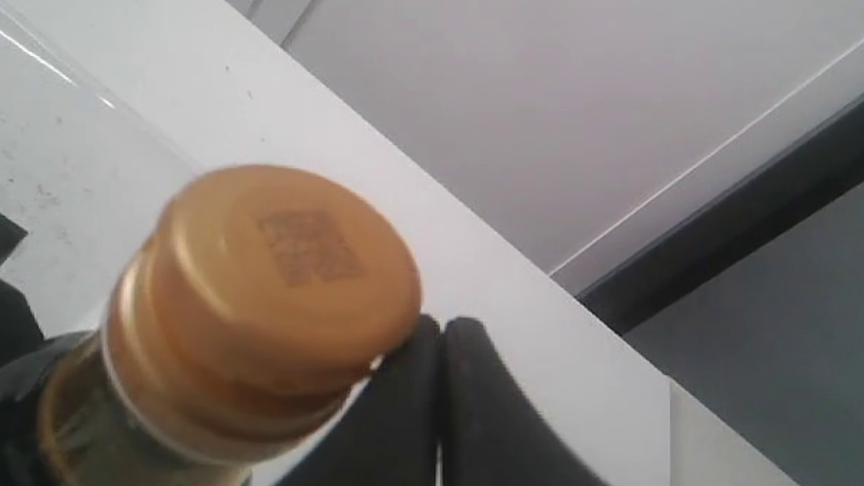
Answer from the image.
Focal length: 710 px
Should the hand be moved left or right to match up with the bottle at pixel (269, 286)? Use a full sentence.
In this image, the bottle at pixel (269, 286) sits on the gripper's left.

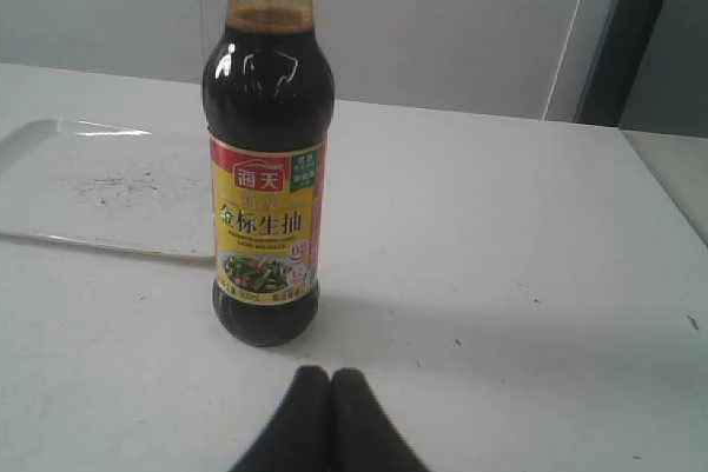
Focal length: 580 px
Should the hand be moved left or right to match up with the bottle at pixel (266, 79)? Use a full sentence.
In this image, the bottle at pixel (266, 79) sits on the gripper's left.

